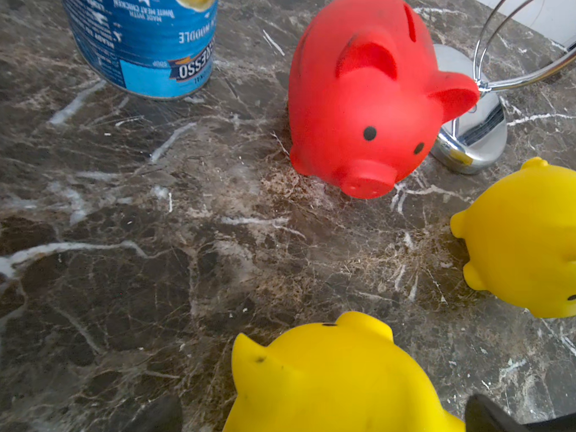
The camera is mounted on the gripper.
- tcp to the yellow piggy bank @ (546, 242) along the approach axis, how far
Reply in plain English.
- The yellow piggy bank @ (546, 242) is 123 millimetres ahead.
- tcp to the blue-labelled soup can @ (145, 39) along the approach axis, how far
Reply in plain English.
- The blue-labelled soup can @ (145, 39) is 126 millimetres ahead.
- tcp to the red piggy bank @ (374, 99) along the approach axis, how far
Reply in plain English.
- The red piggy bank @ (374, 99) is 106 millimetres ahead.
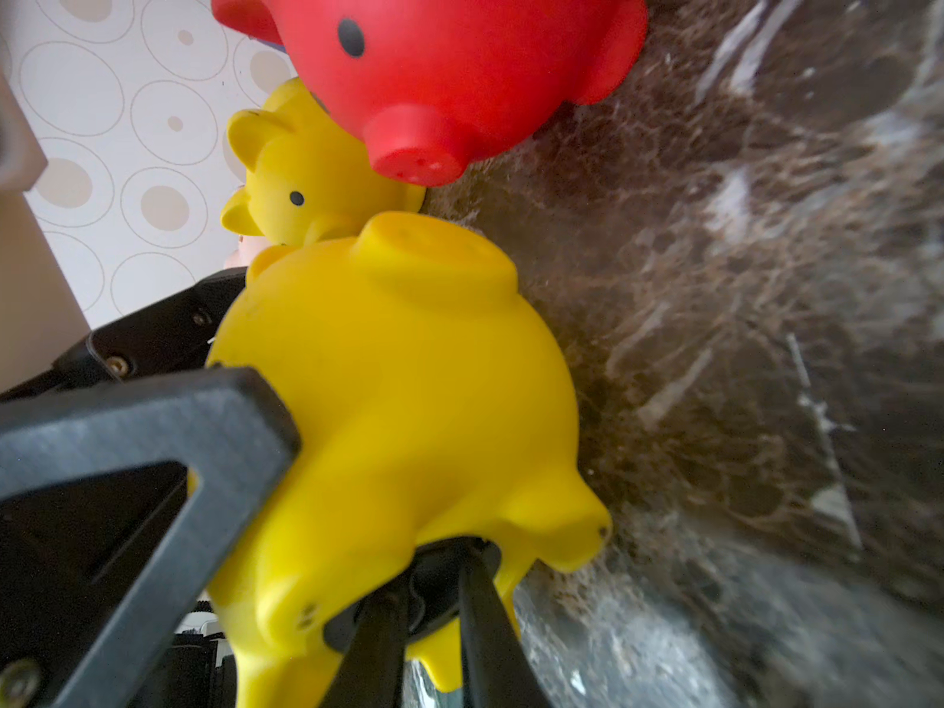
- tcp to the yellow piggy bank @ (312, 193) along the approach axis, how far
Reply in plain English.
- The yellow piggy bank @ (312, 193) is 161 millimetres ahead.
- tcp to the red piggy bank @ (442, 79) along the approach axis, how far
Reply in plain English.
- The red piggy bank @ (442, 79) is 53 millimetres ahead.
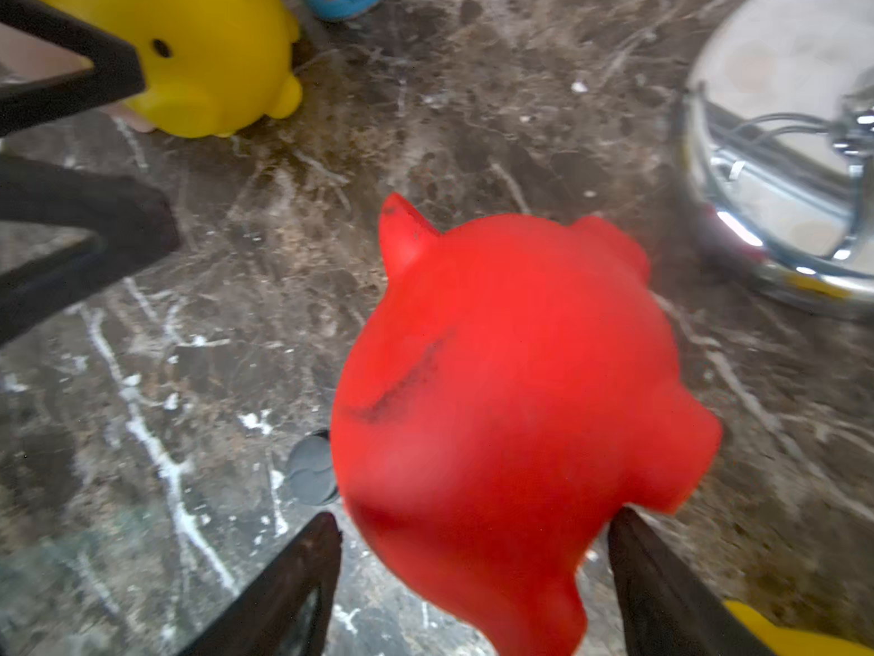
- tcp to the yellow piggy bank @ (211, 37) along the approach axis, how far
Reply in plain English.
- The yellow piggy bank @ (211, 37) is 159 millimetres ahead.
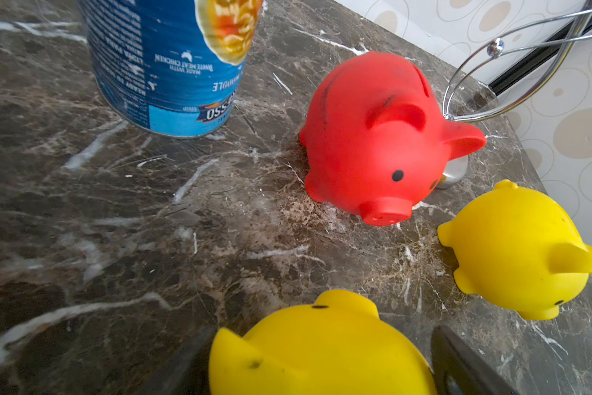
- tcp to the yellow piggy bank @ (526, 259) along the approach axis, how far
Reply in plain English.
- The yellow piggy bank @ (526, 259) is 102 millimetres ahead.
